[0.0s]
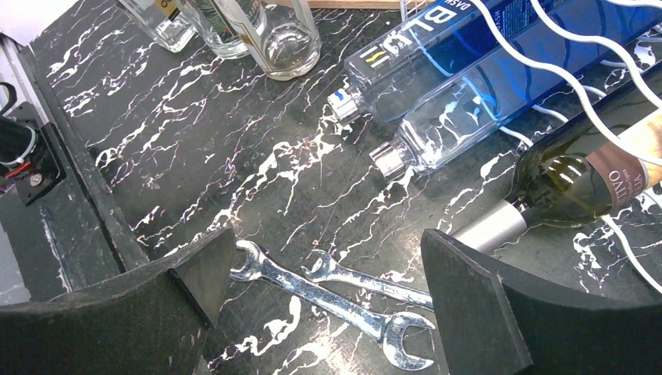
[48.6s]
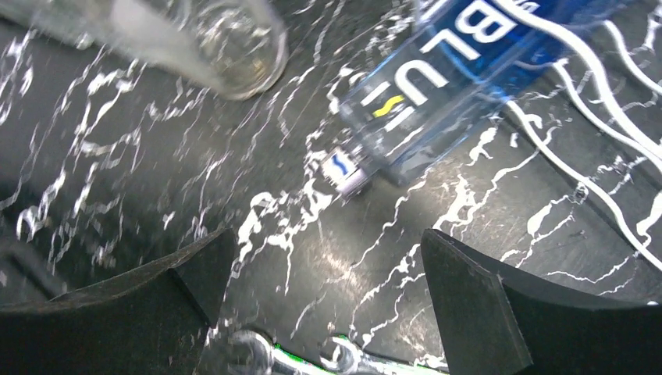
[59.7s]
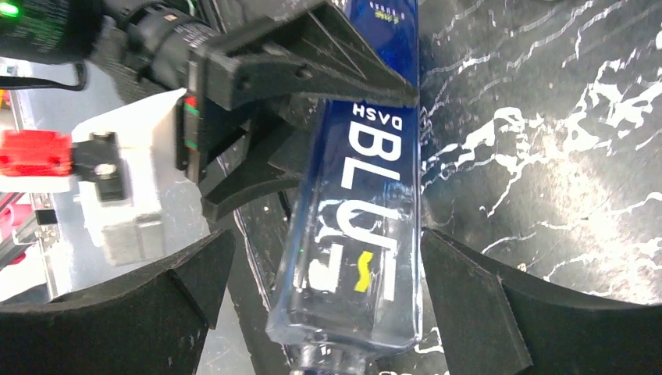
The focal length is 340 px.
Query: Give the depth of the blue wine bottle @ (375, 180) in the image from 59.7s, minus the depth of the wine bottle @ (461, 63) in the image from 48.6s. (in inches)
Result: -1.1 in.
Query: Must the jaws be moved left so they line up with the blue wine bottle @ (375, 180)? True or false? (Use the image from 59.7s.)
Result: False.
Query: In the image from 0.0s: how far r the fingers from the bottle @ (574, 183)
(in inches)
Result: 8.1 in.
